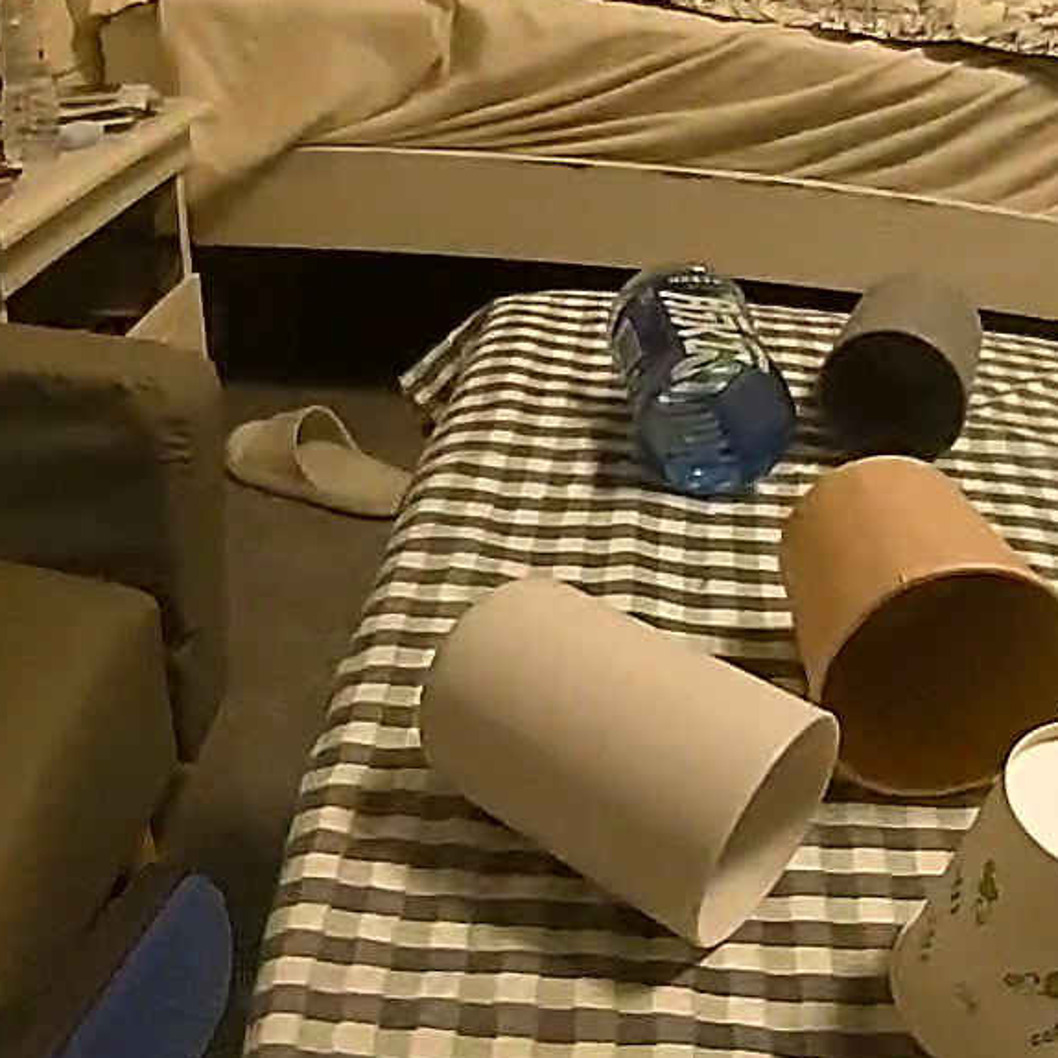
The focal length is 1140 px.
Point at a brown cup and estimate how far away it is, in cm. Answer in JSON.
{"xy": [935, 642], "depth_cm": 39.7}
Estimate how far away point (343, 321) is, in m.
1.719
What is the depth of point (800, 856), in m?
0.337
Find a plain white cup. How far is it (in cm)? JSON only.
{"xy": [658, 767], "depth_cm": 27.8}
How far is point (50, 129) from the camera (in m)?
0.981
